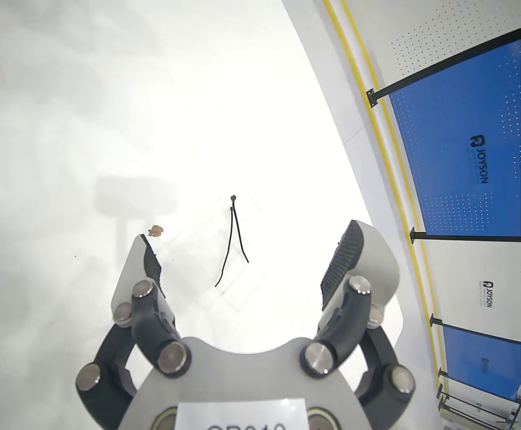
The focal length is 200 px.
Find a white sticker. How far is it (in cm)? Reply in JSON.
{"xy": [286, 414], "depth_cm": 4.8}
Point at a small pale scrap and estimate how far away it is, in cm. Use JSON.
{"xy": [156, 230], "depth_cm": 19.9}
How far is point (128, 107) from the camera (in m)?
0.189
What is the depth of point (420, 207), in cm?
181.4
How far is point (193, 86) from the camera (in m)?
0.224
